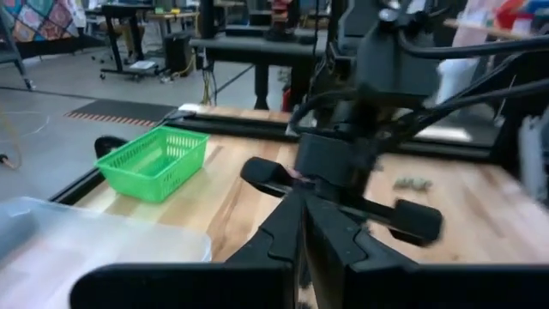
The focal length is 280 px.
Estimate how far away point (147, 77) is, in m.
3.97
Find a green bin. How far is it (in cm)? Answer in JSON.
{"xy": [149, 166], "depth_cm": 50.2}
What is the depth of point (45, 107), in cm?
291.8
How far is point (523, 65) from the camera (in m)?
0.47
